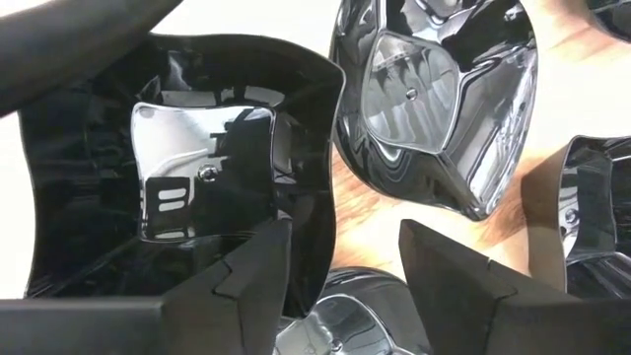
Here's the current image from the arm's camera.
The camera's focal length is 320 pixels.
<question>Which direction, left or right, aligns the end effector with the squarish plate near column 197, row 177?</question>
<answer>Left.</answer>
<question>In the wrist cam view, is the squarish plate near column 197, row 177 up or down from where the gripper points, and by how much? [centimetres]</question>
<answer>Up by 1.5 centimeters.</answer>
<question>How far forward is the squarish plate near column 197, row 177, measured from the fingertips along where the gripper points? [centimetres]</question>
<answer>1.8 centimeters.</answer>
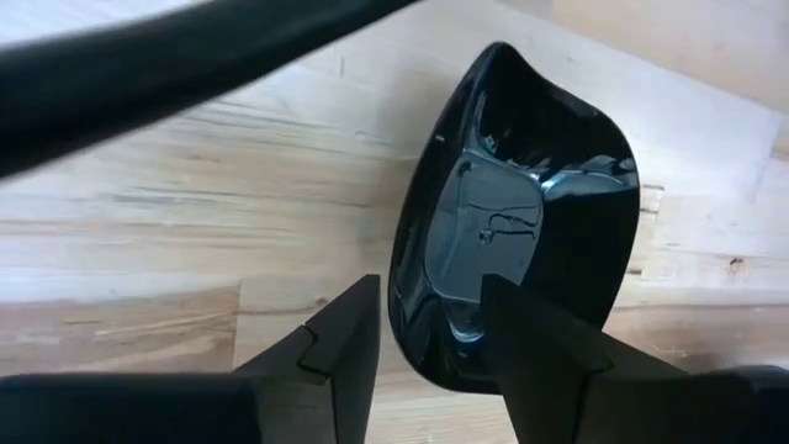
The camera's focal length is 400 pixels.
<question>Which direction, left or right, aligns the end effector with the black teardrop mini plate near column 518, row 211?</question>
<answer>Right.</answer>
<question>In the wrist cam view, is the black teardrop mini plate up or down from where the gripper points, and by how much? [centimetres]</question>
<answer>Up by 1.9 centimeters.</answer>
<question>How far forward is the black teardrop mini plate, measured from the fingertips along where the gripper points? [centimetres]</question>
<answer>1.7 centimeters.</answer>
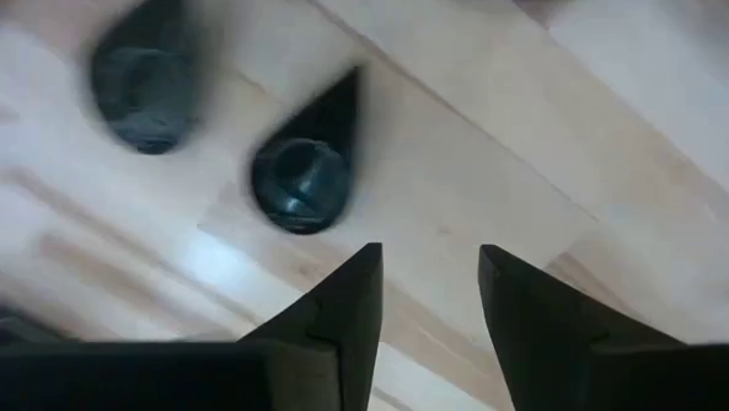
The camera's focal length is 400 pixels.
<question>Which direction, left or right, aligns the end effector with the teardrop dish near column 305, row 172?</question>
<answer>Left.</answer>
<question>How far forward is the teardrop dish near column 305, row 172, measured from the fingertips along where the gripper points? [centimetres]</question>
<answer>7.8 centimeters.</answer>
